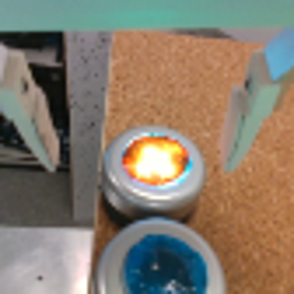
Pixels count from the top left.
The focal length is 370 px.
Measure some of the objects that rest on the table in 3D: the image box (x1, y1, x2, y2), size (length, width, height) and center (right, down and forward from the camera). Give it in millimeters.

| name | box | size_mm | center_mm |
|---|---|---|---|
| silver metal tin | [102, 126, 206, 217] | [67, 63, 39] | [3, 23, 248] |

